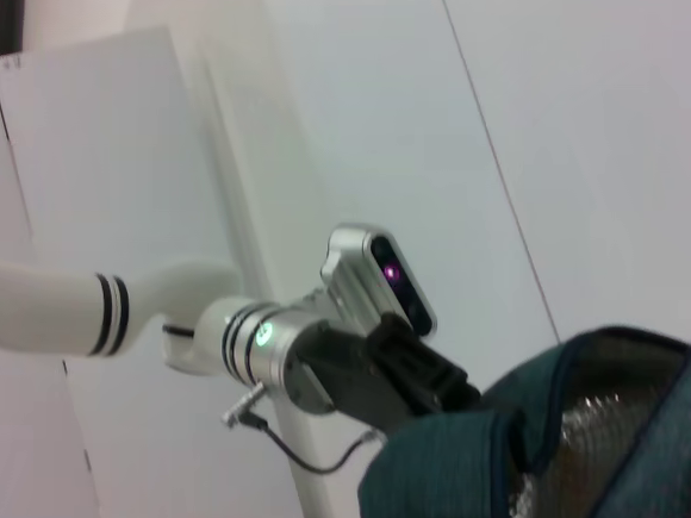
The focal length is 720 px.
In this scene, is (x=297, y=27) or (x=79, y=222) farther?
(x=79, y=222)

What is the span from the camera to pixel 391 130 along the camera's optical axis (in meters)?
0.922

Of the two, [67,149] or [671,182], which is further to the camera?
[67,149]

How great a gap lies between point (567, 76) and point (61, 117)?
3.481ft

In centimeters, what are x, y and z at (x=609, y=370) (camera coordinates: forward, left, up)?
(30.1, -11.0, -4.7)

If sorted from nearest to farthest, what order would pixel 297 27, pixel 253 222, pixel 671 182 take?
1. pixel 671 182
2. pixel 297 27
3. pixel 253 222

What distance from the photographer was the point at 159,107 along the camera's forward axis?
1445mm

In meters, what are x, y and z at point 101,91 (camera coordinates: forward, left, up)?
(1.435, 0.479, 0.330)

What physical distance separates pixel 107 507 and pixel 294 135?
741 millimetres

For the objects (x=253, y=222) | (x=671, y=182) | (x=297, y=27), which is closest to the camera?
(x=671, y=182)

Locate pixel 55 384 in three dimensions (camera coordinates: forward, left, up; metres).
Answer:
(1.316, 0.526, -0.227)

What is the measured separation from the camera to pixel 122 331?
0.503 m

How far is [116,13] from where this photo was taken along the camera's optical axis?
1831 mm

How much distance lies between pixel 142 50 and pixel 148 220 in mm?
351

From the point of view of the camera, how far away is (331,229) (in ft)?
3.582

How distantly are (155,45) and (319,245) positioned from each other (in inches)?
24.64

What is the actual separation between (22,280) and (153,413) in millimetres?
931

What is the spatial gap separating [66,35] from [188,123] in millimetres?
1112

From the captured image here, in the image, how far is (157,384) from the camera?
1.350 metres

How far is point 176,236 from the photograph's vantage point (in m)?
1.404

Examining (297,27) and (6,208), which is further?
(6,208)

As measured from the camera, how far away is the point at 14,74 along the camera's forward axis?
1.419m

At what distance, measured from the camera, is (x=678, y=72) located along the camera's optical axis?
0.586m
